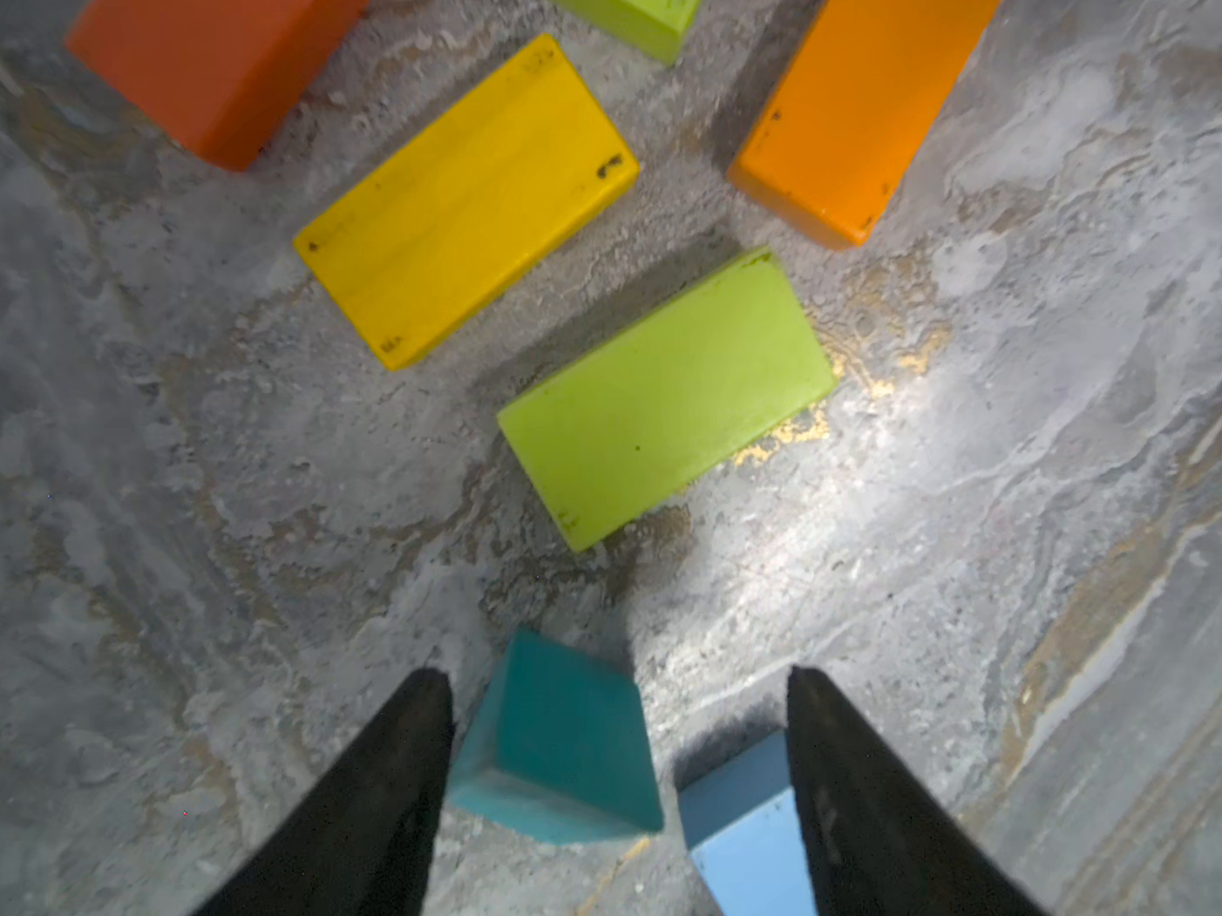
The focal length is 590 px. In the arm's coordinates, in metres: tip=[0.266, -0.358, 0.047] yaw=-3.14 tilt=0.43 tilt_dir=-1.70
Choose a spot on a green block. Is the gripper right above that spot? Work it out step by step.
Green block: pixel (648, 410)
Going straight down, the gripper lands at: (613, 611)
Gap right in the image ≈ 0.006 m
Gap up in the image ≈ 0.043 m
Image right, in the arm's axes = (cos(yaw), sin(yaw)) = (cos(-3.14), sin(-3.14)) = (-1.000, -0.002)
Image up, in the arm's axes = (-sin(yaw), cos(yaw)) = (0.002, -1.000)
Move = gap right · image right + gap up · image up = 0.006 · (-1.000, -0.002) + 0.043 · (0.002, -1.000) = (-0.006, -0.043) m
Target = tip + move = (0.266, -0.358) + (-0.006, -0.043) = (0.260, -0.401) m
Distance to move = √((-0.006)² + (-0.043)²) = 0.043 m
Lined up (within 0.02 m)? 0.043 ≥ 0.02, so no
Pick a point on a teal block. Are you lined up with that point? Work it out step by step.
Teal block: pixel (555, 774)
Going straight down, the gripper lands at: (613, 611)
Gap right in the image ≈ -0.010 m
Gap up in the image ≈ -0.011 m
Image right, in the arm's axes = (cos(yaw), sin(yaw)) = (cos(-3.14), sin(-3.14)) = (-1.000, -0.002)
Image up, in the arm's axes = (-sin(yaw), cos(yaw)) = (0.002, -1.000)
Move = gap right · image right + gap up · image up = -0.010 · (-1.000, -0.002) + (-0.011) · (0.002, -1.000) = (0.010, 0.011) m
Target = tip + move = (0.266, -0.358) + (0.010, 0.011) = (0.276, -0.347) m
Distance to move = √(0.010² + 0.011²) = 0.015 m
Lined up (within 0.02 m)? 0.015 < 0.02, so yes
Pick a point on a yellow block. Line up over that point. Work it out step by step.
Yellow block: pixel (520, 164)
Going straight down, the gripper lands at: (613, 611)
Gap right in the image ≈ -0.017 m
Gap up in the image ≈ 0.085 m
Image right, in the arm's axes = (cos(yaw), sin(yaw)) = (cos(-3.14), sin(-3.14)) = (-1.000, -0.002)
Image up, in the arm's axes = (-sin(yaw), cos(yaw)) = (0.002, -1.000)
Move = gap right · image right + gap up · image up = -0.017 · (-1.000, -0.002) + 0.085 · (0.002, -1.000) = (0.017, -0.085) m
Target = tip + move = (0.266, -0.358) + (0.017, -0.085) = (0.283, -0.443) m
Distance to move = √(0.017² + (-0.085)²) = 0.087 m
Lined up before the move (within 0.02 m)? 0.087 ≥ 0.02, so no
